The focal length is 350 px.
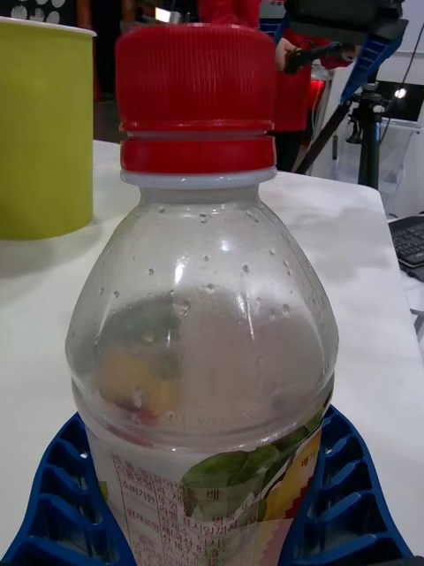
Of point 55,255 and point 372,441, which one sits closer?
point 372,441

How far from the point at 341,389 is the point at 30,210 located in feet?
1.30

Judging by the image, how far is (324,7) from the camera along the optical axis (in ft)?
1.35

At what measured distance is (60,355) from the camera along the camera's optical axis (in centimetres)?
28.5

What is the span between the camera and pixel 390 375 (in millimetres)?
296

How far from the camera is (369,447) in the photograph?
0.24 metres

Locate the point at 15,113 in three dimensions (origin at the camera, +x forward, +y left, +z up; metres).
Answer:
(0.355, 0.202, 0.177)

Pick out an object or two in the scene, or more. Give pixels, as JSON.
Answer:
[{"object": "plastic bottle", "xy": [208, 336]}]

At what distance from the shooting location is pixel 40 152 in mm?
389

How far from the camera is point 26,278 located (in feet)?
1.22

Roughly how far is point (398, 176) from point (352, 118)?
1100mm

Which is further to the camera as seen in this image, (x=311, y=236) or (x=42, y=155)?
(x=311, y=236)

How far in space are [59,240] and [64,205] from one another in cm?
4.6

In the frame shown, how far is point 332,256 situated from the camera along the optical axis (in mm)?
480

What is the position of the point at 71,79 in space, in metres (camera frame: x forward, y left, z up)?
(0.374, 0.152, 0.223)

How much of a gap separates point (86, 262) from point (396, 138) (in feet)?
7.48

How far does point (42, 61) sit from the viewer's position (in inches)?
13.52

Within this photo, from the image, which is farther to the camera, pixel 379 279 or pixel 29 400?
pixel 379 279
